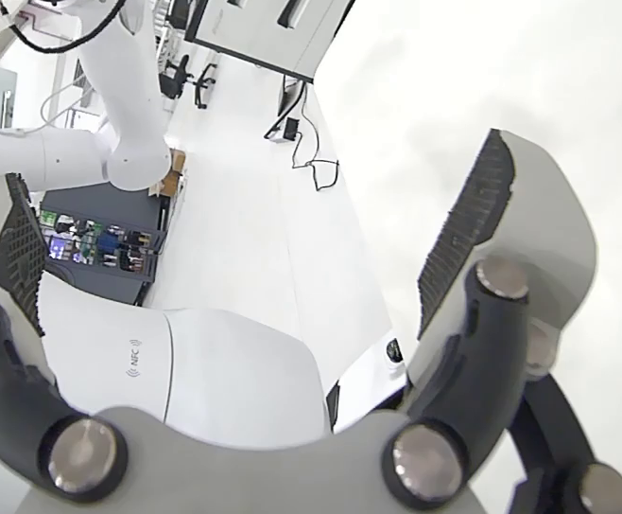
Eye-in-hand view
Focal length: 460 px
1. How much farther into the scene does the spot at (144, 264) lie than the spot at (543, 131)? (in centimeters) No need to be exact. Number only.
392
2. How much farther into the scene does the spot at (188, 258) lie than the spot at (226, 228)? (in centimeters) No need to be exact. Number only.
74
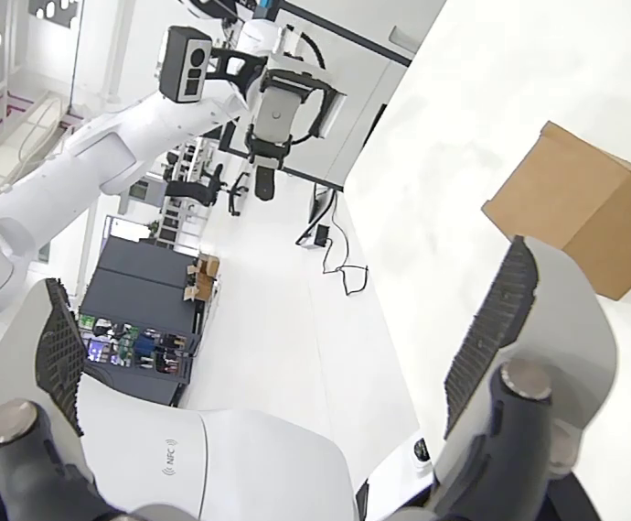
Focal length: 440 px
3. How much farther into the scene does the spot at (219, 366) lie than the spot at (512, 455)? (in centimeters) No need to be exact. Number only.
387
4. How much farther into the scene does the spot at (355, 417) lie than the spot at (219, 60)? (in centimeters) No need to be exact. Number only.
134
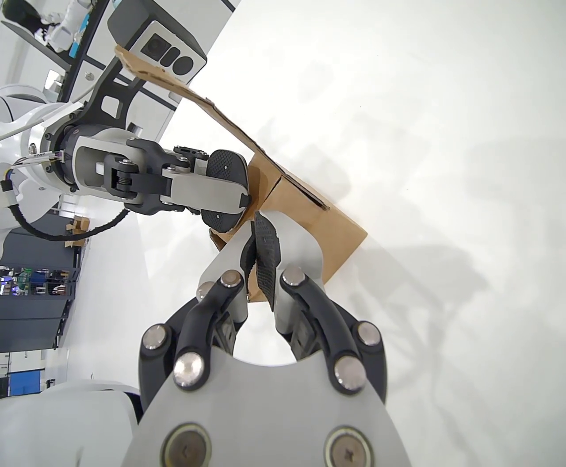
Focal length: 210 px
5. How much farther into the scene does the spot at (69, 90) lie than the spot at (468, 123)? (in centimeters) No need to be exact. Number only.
41
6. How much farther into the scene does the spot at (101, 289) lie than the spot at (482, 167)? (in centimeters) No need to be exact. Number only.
255
